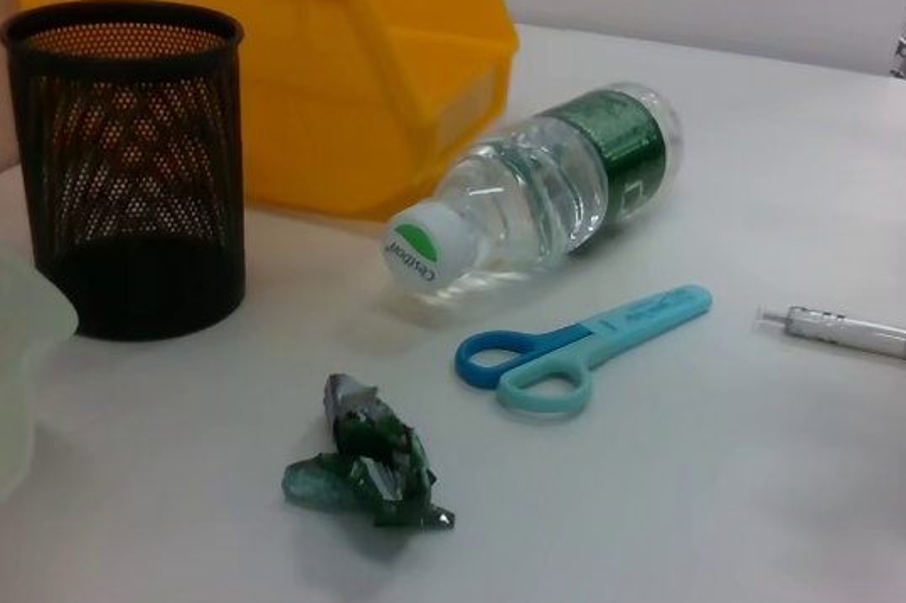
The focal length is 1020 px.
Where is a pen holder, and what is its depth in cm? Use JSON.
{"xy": [125, 86], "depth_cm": 32.8}
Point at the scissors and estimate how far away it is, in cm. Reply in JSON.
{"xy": [566, 354], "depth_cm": 36.4}
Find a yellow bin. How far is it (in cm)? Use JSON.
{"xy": [379, 48], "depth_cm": 41.6}
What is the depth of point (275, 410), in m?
0.342
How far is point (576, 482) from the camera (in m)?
0.315
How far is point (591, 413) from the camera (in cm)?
34.8
